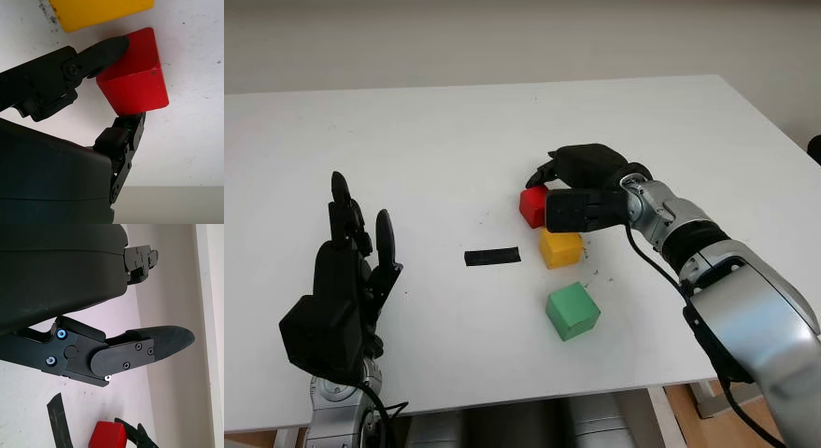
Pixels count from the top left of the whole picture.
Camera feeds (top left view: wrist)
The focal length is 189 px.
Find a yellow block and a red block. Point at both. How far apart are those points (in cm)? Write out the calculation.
Yellow block: pixel (97, 8), depth ≈ 9.1 cm
Red block: pixel (135, 83), depth ≈ 12.4 cm
Difference across the image ≈ 4.1 cm
Depth difference = 12.4 - 9.1 = 3.3 cm
Total distance = √(difference across the image² + depth difference²) = √(4.1² + 3.3²) = 5.3 cm
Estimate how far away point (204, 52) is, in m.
0.166
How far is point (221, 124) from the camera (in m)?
0.257
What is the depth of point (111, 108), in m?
0.235
